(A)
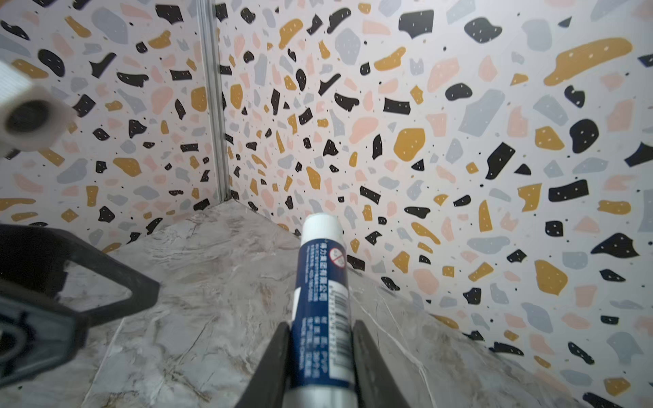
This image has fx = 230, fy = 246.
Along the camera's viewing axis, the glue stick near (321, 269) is 101 mm out.
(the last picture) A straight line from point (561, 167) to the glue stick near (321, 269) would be 439 mm long.
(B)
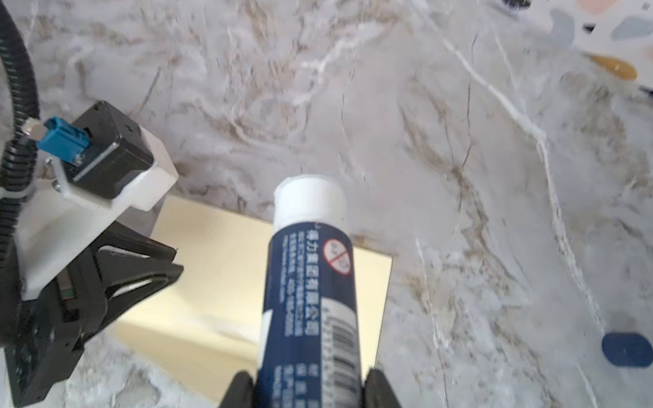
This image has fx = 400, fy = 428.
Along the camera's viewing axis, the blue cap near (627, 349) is 347 mm out.
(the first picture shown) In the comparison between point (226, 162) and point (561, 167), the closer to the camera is point (561, 167).
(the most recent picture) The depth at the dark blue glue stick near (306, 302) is 96 mm.
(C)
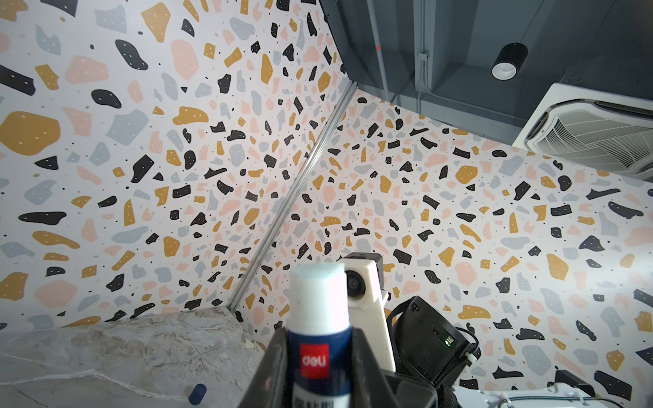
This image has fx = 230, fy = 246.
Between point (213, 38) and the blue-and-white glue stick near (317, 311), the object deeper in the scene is point (213, 38).
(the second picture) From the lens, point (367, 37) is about 446 mm away.
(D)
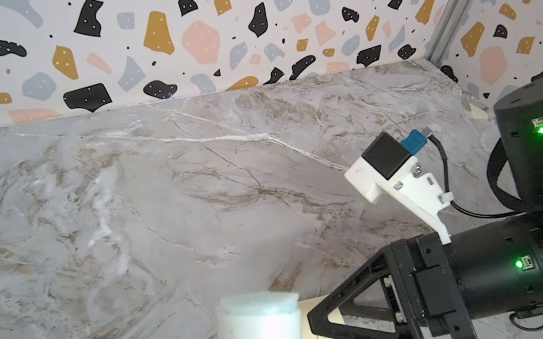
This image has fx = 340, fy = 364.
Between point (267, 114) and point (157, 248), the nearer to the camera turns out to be point (157, 248).
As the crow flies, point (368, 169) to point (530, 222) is 106 mm.
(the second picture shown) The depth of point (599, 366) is 362 mm.
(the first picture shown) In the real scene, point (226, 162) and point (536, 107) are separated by 789 mm, point to point.
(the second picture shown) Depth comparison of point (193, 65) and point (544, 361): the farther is point (193, 65).
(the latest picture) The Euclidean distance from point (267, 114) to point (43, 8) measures 291 mm.
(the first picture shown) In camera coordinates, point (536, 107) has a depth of 337 mm.
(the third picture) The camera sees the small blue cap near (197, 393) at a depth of 473 mm.
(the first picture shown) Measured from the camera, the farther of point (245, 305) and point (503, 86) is point (245, 305).
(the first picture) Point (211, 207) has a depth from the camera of 758 mm.
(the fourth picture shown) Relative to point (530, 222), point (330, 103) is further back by 349 mm.
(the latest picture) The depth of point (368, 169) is 263 mm.
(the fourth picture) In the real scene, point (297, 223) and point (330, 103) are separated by 246 mm, point to point.
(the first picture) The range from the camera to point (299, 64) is 527 mm.
